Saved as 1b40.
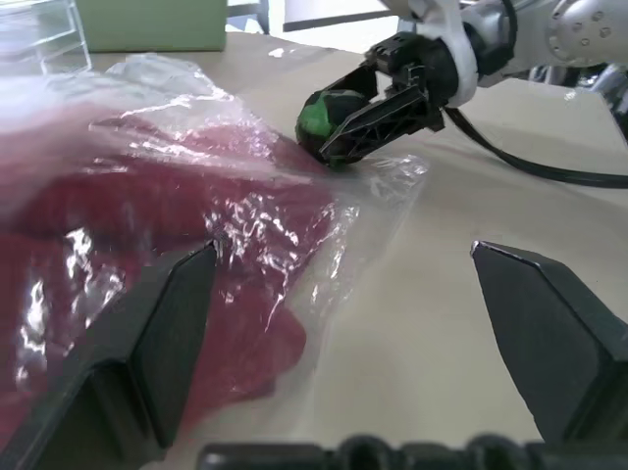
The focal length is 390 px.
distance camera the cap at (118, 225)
5.4in
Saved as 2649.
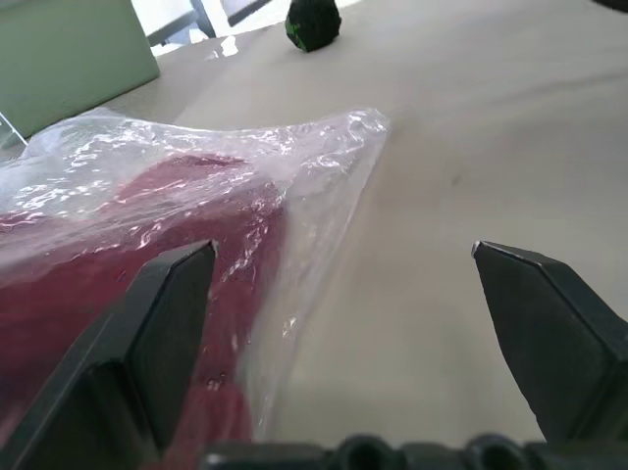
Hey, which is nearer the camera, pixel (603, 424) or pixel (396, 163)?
pixel (603, 424)
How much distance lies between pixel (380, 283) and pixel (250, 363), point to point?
2.3in
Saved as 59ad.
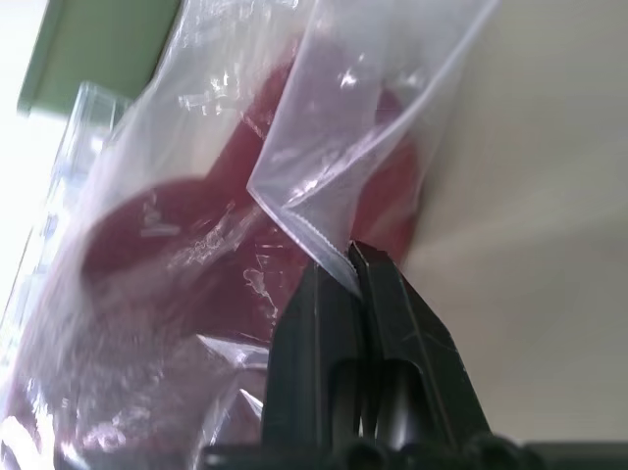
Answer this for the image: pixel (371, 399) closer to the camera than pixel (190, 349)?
yes
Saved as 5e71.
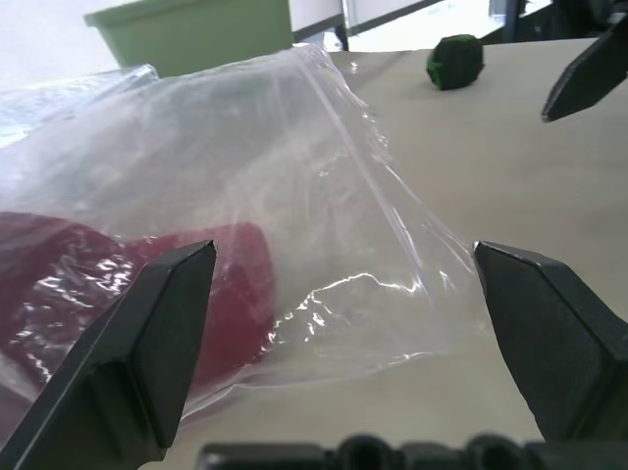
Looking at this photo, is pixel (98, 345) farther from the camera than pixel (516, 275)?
no
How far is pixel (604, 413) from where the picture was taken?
2.4in
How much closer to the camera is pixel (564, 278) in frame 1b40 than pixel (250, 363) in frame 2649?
2.5in
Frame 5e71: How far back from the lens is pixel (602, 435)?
2.5in
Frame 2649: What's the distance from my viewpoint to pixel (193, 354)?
3.3in
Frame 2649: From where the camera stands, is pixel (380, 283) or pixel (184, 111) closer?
pixel (380, 283)
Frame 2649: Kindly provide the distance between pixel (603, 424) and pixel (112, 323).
3.3in
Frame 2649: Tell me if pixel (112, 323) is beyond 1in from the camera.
yes
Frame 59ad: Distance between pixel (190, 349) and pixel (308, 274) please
2.1in
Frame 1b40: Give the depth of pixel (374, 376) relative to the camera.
6.0in
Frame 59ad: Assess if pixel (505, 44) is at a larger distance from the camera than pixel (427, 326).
yes
